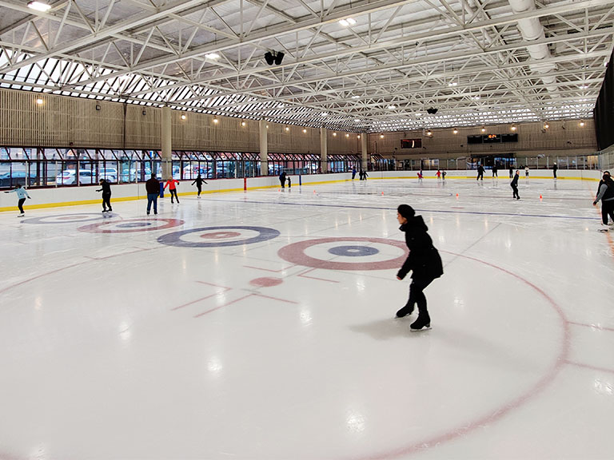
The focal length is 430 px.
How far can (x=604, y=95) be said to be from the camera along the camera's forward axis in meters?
24.1

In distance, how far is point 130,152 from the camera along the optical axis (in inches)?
1299

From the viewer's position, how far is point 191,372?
3455 mm

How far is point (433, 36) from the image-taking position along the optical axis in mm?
15655

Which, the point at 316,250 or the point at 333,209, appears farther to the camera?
the point at 333,209

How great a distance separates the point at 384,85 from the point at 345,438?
28.1 meters

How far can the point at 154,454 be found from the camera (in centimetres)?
243

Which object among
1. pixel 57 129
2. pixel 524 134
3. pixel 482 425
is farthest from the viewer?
pixel 524 134

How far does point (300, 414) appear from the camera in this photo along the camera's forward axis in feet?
9.29

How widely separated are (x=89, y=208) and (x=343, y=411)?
19952 millimetres

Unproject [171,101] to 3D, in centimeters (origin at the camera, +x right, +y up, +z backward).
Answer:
(-1046, 997, -3300)

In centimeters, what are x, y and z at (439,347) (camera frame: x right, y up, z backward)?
(121, -108, -391)

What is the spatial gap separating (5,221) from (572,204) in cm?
2185

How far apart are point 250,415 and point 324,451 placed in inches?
23.6

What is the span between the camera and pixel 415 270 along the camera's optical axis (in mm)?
4215

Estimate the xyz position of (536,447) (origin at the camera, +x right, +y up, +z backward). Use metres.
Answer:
(1.32, -1.25, -2.46)

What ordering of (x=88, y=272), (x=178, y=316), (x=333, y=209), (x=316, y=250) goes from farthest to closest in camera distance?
(x=333, y=209) → (x=316, y=250) → (x=88, y=272) → (x=178, y=316)

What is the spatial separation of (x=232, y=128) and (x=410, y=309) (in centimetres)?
3888

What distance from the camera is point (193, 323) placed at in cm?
461

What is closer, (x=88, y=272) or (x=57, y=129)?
(x=88, y=272)

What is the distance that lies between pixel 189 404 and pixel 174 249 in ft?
21.2

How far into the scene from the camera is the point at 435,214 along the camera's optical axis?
1507 cm
